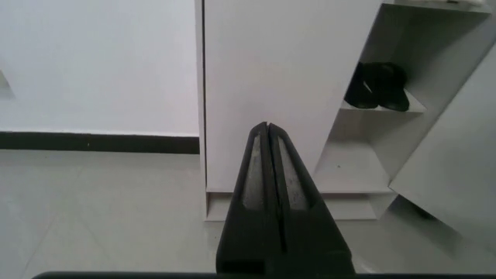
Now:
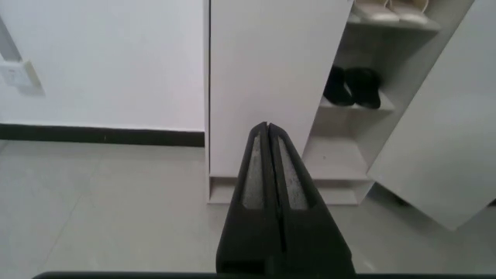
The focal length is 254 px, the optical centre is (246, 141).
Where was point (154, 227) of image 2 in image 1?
[141, 251]
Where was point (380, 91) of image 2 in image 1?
[406, 90]
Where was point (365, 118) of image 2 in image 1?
[386, 121]
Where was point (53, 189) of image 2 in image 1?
[25, 206]
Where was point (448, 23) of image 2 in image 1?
out of view
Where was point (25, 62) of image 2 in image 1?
out of view
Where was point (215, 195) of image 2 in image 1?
[212, 211]
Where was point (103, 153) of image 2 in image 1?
[86, 163]
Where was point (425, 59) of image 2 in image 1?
[469, 49]
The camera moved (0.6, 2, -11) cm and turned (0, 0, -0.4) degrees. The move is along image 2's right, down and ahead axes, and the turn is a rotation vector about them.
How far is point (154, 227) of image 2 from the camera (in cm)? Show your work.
Same point in image 1: (141, 251)
Lens distortion: small
With the camera's turn undone = (141, 251) rotated by (0, 0, 0.4) degrees = (140, 250)
Shift in y = 250 − 227 = 23 px
Pixels from centre = 250 − 141 = 109 px
Depth = (focal length × move down − pixels from centre × move ahead) ÷ shift = (254 × 2 − 109 × (-11)) ÷ 23 = (508 − (-1199)) ÷ 23 = 1707 ÷ 23 = 74.2 cm
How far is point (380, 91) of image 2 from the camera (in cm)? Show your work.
Same point in image 1: (406, 90)
Lens distortion: small
With the camera's turn undone = (406, 90) rotated by (0, 0, 0.4) degrees = (406, 91)
Shift in x = 406 − 380 = 26 px
Pixels from centre = 406 − 246 = 160 px
Depth = (focal length × move right − pixels from centre × move ahead) ÷ shift = (254 × 0.6 − 160 × (-11)) ÷ 26 = (152.4 − (-1760)) ÷ 26 = 1912.4 ÷ 26 = 73.6 cm
